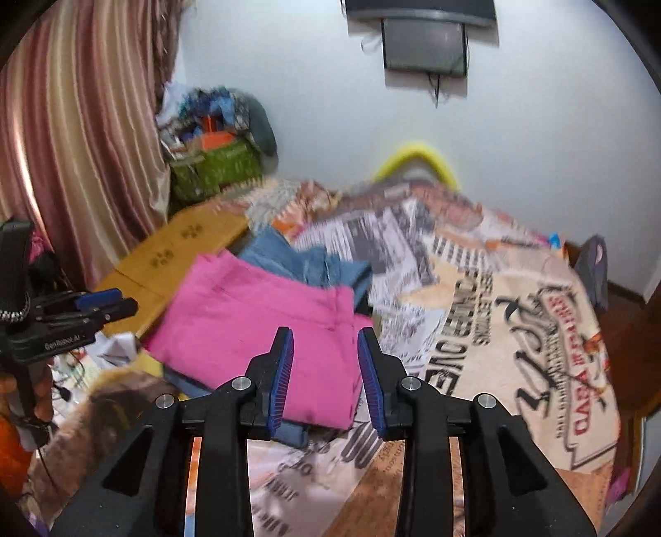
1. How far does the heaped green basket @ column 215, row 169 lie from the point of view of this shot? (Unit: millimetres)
approximately 1230 millimetres
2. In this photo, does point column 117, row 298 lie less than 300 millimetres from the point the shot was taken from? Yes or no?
yes
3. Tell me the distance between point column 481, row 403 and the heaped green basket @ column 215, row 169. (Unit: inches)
approximately 58 inches
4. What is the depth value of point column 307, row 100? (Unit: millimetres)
approximately 1194 millimetres
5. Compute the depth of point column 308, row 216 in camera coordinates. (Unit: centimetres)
approximately 85 centimetres
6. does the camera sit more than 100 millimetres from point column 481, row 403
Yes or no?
no
